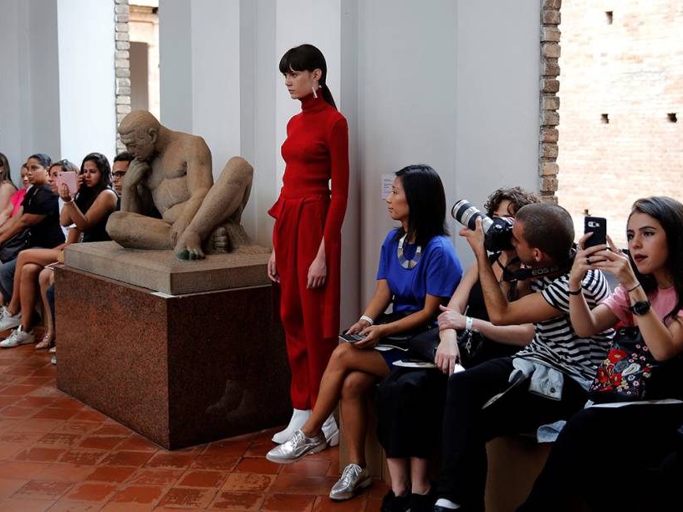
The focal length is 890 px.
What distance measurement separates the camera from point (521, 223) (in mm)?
3173

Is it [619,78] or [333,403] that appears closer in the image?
[333,403]

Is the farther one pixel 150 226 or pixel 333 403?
pixel 150 226

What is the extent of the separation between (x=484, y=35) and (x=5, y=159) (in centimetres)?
600

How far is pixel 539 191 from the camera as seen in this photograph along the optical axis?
4.44 m

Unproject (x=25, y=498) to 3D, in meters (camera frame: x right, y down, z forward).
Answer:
(-1.37, 1.05, 3.82)

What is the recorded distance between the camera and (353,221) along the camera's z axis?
4762 mm

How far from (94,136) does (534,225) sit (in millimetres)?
6964

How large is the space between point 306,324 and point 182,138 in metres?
1.48

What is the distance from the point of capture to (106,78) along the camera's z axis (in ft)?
30.2

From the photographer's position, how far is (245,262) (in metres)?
4.68

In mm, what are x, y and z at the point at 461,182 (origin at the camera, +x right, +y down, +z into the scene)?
(590, -360, 4344)

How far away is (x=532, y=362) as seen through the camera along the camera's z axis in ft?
10.5

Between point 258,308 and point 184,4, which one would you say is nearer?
point 258,308

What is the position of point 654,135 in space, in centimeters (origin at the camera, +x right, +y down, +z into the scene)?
(446, -172, 1268)

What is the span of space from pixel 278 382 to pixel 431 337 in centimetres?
150

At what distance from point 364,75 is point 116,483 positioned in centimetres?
236

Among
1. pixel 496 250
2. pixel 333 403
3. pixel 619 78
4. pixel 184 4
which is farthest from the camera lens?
pixel 619 78

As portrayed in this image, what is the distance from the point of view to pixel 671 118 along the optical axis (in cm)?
1252

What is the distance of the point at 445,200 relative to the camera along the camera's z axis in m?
3.87

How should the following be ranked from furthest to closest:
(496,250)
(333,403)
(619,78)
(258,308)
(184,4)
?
(619,78) > (184,4) > (258,308) > (333,403) > (496,250)

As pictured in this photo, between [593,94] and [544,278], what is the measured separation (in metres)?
10.7

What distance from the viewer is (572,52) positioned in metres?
13.4
